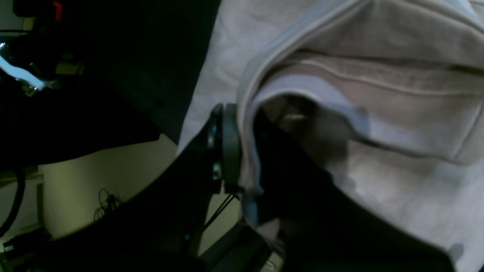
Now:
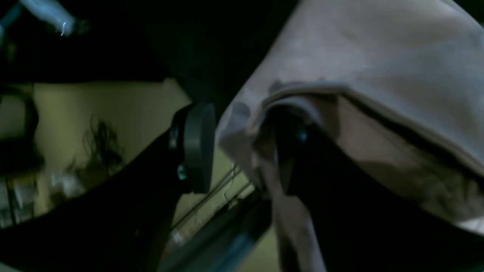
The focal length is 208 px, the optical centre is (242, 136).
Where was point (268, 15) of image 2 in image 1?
[200, 30]
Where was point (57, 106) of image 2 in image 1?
[67, 190]
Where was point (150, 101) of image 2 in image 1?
[152, 161]
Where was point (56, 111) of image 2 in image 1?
[67, 195]
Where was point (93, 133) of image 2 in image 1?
[103, 208]
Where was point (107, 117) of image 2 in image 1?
[115, 188]
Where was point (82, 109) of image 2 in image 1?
[90, 187]
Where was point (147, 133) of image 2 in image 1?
hidden
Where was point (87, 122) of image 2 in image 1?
[96, 199]
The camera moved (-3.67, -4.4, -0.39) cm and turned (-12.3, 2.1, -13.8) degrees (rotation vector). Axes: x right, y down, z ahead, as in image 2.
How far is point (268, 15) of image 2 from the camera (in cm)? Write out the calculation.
In image 1: (200, 30)
Lens distortion: small
Without the rotation = (200, 30) rotated by (12.3, -2.1, 13.8) degrees = (222, -45)
Parallax in y = -45 - 15 = -60 px
Pixels from centre = -45 - 136 = -181 px
Depth = (focal length * move down - pixels from centre * move ahead) / parallax = (208 * (-4.4) - (-181) * (-0.39)) / (-60) = (-915.2 - 70.59) / (-60) = -985.79 / (-60) = 16.4 cm
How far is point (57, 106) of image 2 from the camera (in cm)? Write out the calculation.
In image 1: (67, 190)
Lens distortion: small
Without the rotation = (67, 190) rotated by (12.3, -2.1, 13.8) degrees = (53, 101)
Parallax in y = 101 - 106 = -5 px, too small to triangulate
Depth ~ 217.7 cm
